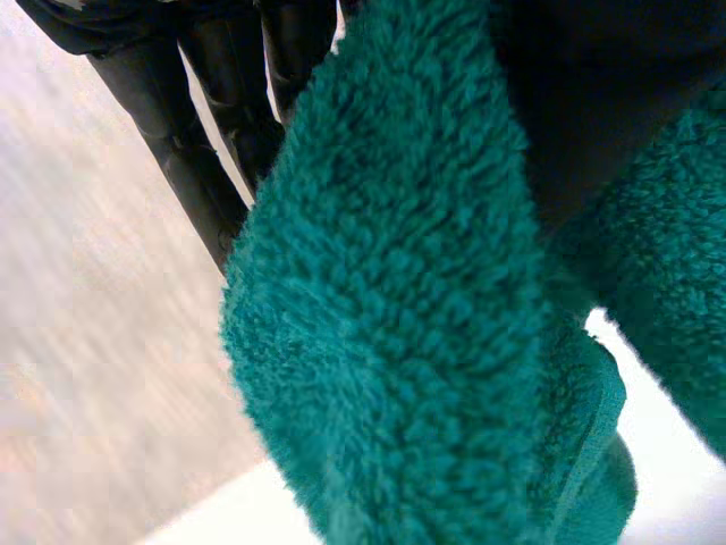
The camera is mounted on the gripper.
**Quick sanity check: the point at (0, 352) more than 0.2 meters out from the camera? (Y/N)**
Y

